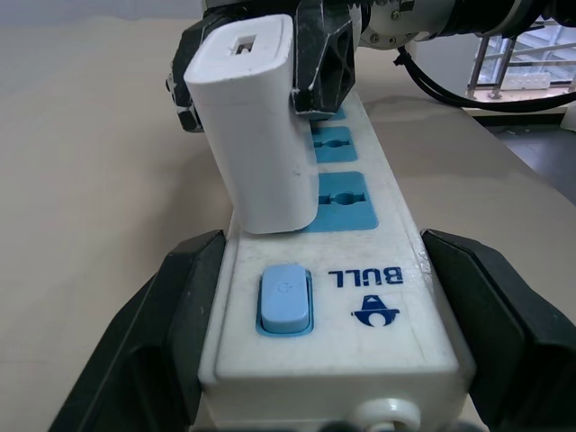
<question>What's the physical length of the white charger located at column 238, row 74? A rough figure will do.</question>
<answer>That's around 6 cm.</answer>
